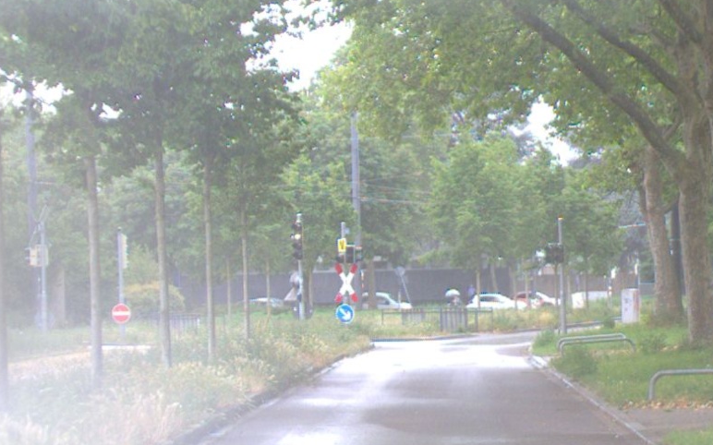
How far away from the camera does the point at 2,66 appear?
75.6 feet

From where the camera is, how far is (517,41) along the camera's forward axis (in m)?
60.6

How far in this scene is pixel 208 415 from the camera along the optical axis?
30265 mm

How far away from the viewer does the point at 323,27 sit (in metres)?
46.4
